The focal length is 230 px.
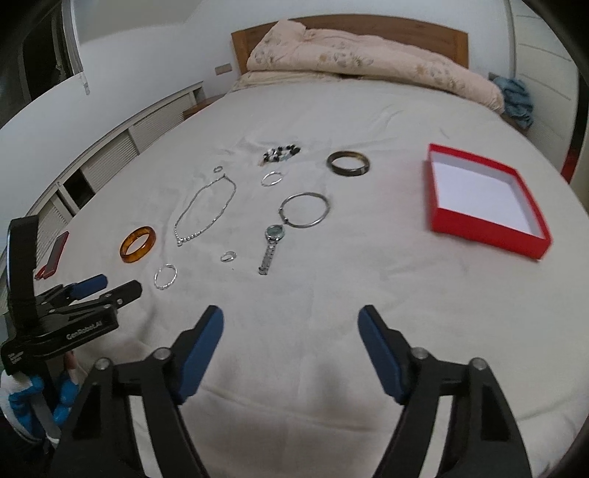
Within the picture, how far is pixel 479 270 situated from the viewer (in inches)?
7.76

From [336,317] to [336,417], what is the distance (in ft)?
0.304

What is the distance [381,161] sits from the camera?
36.3 centimetres

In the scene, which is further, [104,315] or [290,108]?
[290,108]

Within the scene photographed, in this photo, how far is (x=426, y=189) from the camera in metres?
0.299

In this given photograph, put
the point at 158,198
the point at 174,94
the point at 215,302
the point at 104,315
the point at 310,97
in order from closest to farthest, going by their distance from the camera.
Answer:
1. the point at 104,315
2. the point at 215,302
3. the point at 158,198
4. the point at 310,97
5. the point at 174,94

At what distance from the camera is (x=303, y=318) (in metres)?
0.206

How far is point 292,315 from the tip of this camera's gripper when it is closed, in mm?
85

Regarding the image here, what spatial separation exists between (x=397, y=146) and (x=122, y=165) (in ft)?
5.205

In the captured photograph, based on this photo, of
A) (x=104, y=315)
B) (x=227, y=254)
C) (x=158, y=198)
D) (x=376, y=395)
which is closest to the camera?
(x=104, y=315)

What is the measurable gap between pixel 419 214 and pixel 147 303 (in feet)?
1.233

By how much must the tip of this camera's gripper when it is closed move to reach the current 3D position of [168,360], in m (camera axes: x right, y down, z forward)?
(-0.046, 0.005, -0.063)

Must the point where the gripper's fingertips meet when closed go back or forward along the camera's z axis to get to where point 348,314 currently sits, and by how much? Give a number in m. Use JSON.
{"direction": "forward", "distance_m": 0.072}

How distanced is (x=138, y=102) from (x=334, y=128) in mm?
1487

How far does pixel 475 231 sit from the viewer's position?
0.210 metres

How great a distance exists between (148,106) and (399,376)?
1872 millimetres

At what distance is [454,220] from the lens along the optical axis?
218 mm

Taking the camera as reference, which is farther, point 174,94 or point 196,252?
point 174,94

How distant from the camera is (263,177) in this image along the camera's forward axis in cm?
37.6

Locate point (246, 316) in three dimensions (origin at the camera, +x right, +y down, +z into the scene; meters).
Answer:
(-0.045, 0.069, 0.215)

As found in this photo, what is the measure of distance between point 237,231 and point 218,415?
0.224 m

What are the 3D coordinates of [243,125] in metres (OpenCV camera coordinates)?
(-0.150, -0.377, 0.615)

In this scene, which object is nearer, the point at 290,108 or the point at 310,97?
the point at 290,108

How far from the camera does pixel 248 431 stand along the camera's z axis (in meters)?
0.140

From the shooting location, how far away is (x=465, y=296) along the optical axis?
0.599 ft

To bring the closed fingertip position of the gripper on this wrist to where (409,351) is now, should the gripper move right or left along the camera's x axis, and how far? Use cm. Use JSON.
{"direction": "right", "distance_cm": 4.4}

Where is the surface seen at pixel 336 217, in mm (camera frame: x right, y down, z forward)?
(57, -39, 286)
